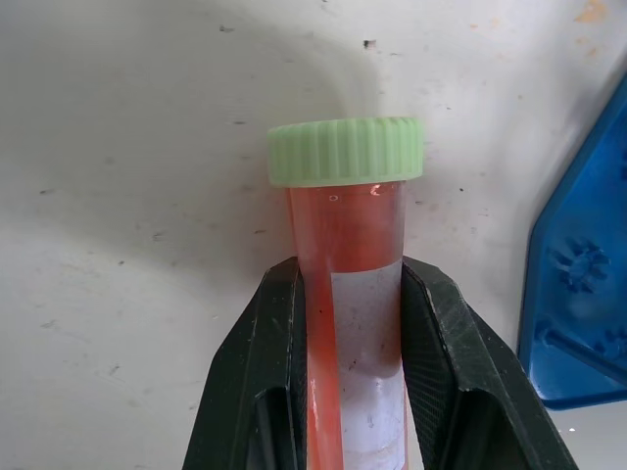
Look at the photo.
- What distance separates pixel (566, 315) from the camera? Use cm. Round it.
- It's roughly 13 cm from the lens.
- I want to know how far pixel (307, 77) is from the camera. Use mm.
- Looks like 98 mm.
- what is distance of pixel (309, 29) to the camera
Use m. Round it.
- 0.10 m from the camera.
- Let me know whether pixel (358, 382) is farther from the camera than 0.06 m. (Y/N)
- Y
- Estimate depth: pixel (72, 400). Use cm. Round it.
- Its depth is about 11 cm.
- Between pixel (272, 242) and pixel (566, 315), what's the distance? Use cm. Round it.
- The distance is about 10 cm.
